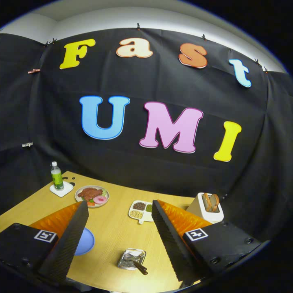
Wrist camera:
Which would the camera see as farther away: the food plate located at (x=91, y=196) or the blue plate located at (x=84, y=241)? The food plate is further.
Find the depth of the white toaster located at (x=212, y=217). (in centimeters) 40.6 centimeters or so.
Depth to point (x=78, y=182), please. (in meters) Around 0.830 meters.
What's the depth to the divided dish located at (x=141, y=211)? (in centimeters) Roughly 62.3 centimeters from the viewpoint.
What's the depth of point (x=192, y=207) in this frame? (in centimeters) Looks like 57.5 centimeters.
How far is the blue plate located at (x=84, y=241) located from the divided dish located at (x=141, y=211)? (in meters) Around 0.342 meters.
